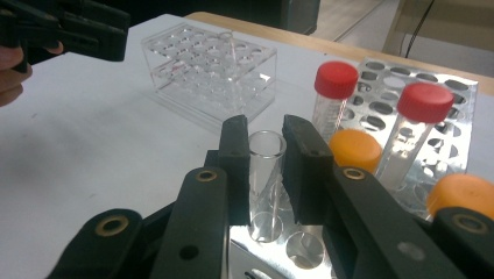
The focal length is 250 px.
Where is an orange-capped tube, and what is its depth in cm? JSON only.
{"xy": [461, 190], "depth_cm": 8.8}
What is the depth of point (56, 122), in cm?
32.1
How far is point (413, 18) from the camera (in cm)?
127.2
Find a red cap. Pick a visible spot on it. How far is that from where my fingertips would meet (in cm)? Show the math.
Where the fingertips would meet: pixel (266, 154), depth: about 11.2 cm
Red cap: pixel (337, 77), depth: about 12.8 cm
Forward = object depth - fingertip depth = 12.8 - 11.2 = 1.6 cm
Right of the fingertips: about 3.7 cm
Down from the fingertips: about -3.8 cm
Straight-line distance = sqrt(forward^2 + right^2 + down^2) = sqrt(1.6^2 + 3.7^2 + (-3.8)^2) = 5.5 cm
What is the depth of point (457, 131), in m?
0.184
